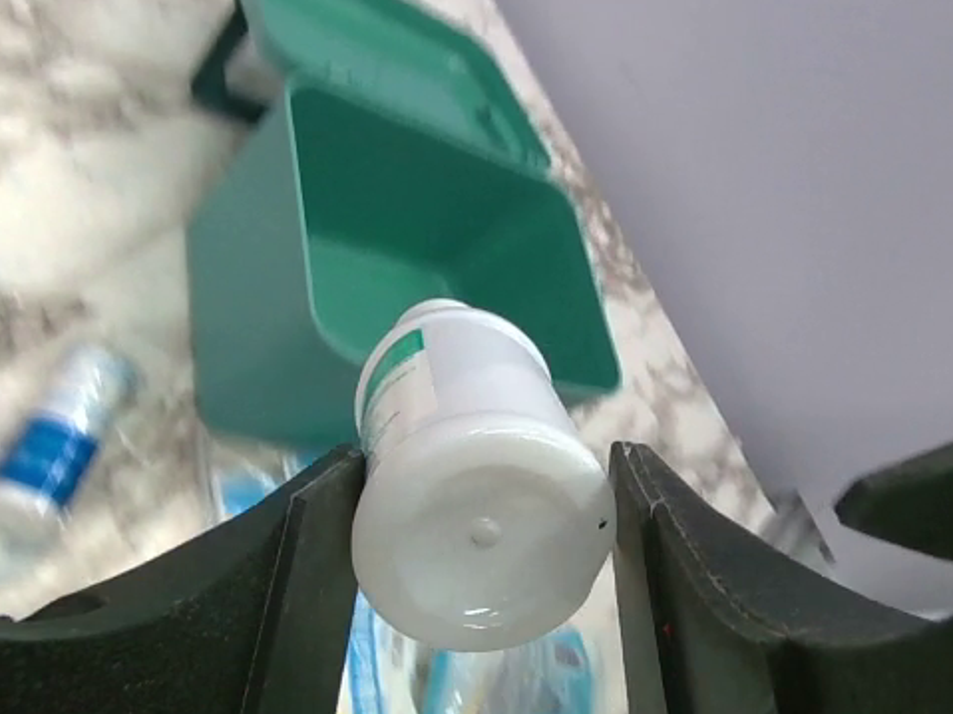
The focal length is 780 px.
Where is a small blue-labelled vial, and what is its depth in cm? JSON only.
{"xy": [30, 484], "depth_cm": 30.7}
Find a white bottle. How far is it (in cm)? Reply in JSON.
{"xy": [486, 514], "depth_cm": 12.6}
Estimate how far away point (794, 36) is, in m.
0.73
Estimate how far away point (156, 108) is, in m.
0.47
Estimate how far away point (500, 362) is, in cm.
15.1
